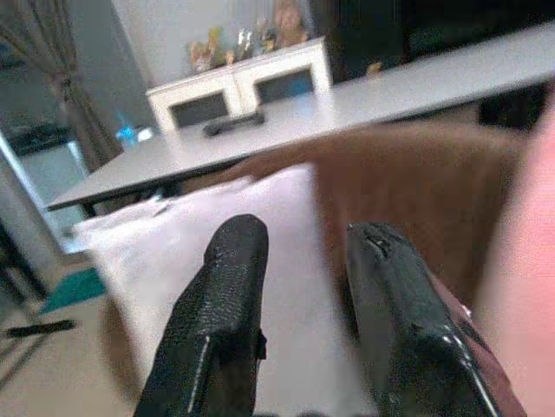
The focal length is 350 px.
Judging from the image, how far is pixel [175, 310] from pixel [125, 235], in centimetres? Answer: 33.2 centimetres
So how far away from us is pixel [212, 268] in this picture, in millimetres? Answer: 70 millimetres
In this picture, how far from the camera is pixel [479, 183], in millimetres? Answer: 540 millimetres
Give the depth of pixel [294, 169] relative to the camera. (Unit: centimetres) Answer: 46.5 centimetres
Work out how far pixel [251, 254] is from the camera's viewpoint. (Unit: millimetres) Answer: 76 millimetres
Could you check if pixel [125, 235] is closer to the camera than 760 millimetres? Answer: yes
